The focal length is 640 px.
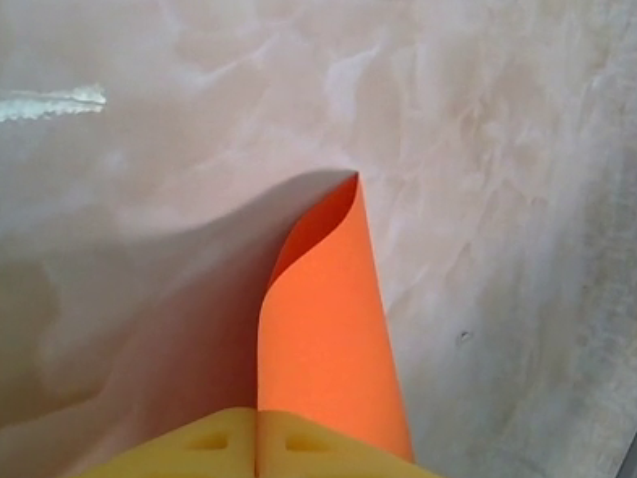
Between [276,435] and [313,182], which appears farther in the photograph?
[313,182]

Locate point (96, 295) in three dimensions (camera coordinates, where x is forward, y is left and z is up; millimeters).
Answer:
(93, 33, -8)

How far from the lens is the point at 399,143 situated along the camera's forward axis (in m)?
0.16

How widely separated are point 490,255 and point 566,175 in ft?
0.26

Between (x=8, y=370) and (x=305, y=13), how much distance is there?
0.271ft

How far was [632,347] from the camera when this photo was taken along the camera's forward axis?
44.8 centimetres

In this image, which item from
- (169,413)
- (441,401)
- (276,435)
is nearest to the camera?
(276,435)

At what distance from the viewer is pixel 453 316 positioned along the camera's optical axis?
20.1cm

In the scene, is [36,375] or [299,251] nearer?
[36,375]

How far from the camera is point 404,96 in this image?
0.516 ft

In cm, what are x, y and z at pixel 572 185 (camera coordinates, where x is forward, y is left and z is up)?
(28.3, -10.8, 2.3)

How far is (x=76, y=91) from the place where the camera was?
0.278 feet

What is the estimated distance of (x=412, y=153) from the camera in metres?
0.16

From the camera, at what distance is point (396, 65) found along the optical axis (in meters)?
0.15

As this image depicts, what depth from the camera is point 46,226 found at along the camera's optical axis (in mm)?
84

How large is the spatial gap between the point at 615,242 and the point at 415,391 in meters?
0.23

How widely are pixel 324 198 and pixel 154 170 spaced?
4.7cm

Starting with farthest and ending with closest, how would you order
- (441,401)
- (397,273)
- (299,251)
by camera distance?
(441,401), (397,273), (299,251)

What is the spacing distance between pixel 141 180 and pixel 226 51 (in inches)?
1.09

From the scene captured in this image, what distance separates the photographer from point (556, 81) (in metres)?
0.25

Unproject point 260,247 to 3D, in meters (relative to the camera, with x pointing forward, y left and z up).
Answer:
(0.122, 0.011, -0.001)

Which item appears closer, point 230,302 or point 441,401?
point 230,302
